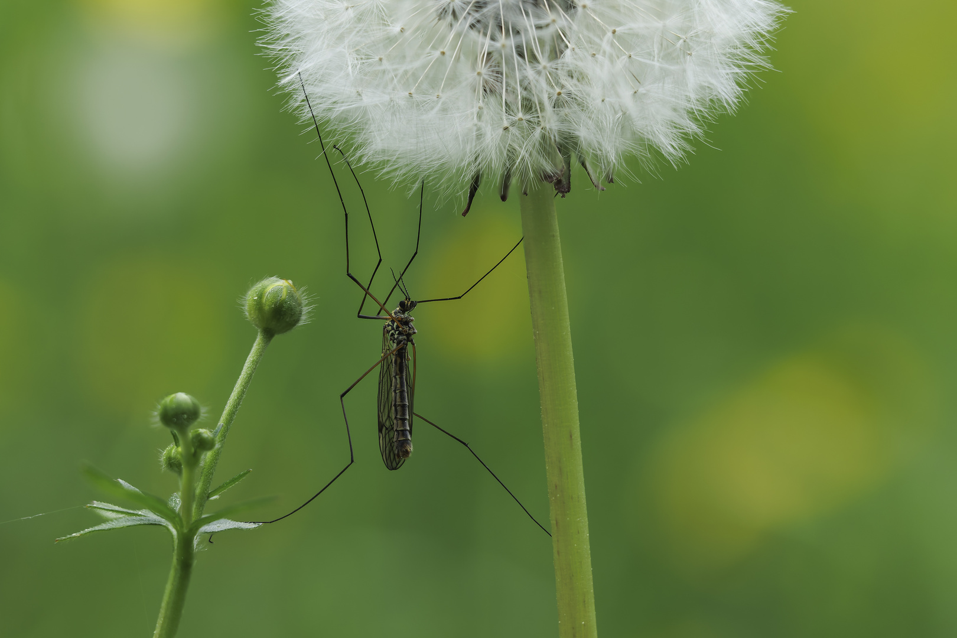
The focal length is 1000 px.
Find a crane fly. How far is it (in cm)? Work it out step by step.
Location: (393, 350)
Endpoints: (304, 90), (407, 457)
Apparent span = sqrt((407 - 304)^2 + (457 - 90)^2) = 381 px
True span: about 3.1 cm
Depth = focal length * true span / apparent span = 1000 * 3.1 / 381 = 8.1 cm
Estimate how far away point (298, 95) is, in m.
0.064
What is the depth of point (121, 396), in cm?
9.1
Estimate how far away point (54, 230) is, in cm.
9.3
